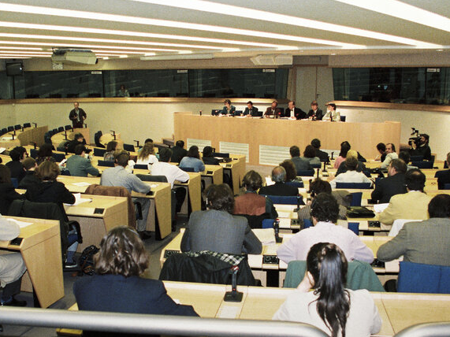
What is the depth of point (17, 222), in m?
5.082
